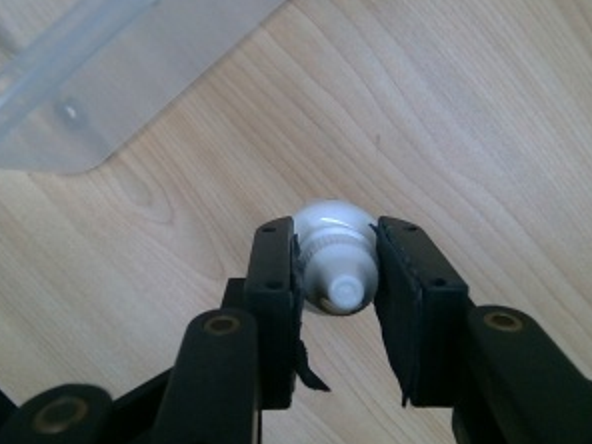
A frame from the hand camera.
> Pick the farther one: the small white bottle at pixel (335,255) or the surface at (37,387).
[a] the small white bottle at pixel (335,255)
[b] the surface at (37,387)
b
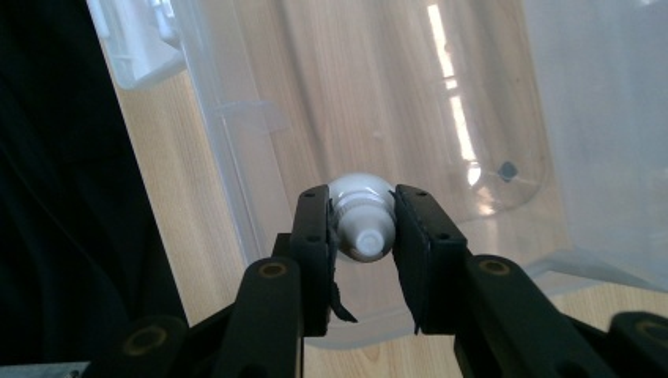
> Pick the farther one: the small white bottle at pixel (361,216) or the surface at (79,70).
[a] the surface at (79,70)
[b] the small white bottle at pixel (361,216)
a
